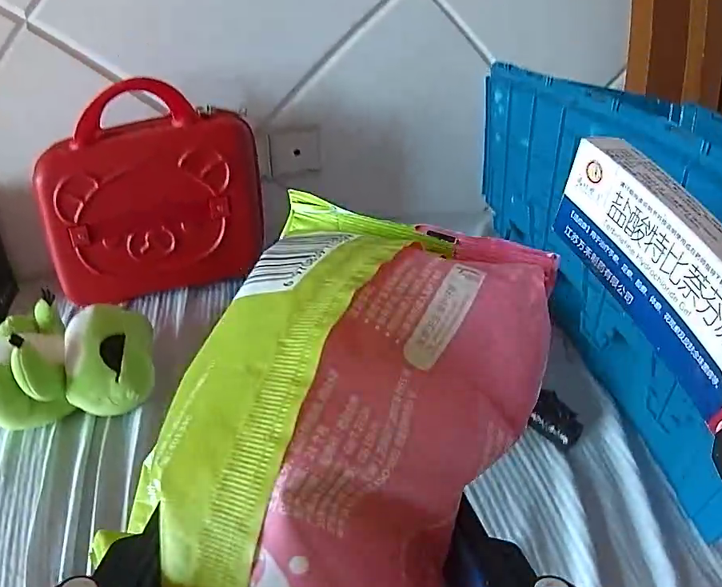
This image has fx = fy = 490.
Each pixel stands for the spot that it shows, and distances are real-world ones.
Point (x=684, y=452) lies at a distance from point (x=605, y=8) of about 31.2 inches.
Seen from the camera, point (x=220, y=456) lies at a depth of 3.3 inches.
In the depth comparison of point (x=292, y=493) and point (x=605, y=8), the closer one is point (x=292, y=493).
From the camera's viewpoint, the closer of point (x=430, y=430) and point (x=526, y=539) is point (x=430, y=430).
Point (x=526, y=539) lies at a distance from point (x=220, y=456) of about 13.0 inches.
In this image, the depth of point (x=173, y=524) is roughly 3.1 inches.
